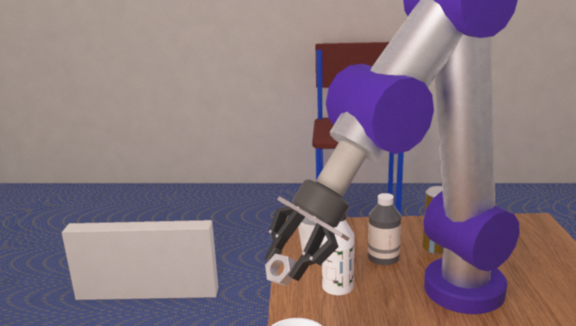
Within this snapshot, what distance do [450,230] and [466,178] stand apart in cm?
10.5

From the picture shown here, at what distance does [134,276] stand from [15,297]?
0.53 m

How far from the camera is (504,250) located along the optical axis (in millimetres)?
932

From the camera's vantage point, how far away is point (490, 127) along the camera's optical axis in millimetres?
848

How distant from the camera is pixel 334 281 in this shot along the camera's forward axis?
100.5 cm

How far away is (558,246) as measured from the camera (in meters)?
1.15

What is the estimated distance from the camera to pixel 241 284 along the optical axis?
7.546ft

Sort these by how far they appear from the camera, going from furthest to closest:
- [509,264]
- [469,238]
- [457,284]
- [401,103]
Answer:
[509,264], [457,284], [469,238], [401,103]

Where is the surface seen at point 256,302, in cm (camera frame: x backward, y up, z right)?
(-217.7, -55.3, -12.5)

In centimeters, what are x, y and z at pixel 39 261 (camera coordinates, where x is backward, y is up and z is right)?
(-253.0, -45.2, -114.6)

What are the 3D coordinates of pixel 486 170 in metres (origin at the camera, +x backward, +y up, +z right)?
(-0.873, -0.011, 0.314)

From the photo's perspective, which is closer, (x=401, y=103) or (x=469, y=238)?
(x=401, y=103)

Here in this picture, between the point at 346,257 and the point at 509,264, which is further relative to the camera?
the point at 509,264

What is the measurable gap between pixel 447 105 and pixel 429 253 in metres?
0.41

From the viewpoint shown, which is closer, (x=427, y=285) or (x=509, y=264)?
(x=427, y=285)

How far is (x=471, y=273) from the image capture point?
94.9cm

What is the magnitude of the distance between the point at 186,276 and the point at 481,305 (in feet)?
4.78

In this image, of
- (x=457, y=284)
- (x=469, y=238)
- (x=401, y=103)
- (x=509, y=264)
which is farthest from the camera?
(x=509, y=264)

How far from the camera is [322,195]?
2.501ft

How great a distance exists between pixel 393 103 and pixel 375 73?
0.06 meters

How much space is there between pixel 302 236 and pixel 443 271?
0.28m

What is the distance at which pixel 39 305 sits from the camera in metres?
2.21

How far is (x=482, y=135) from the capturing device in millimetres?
844
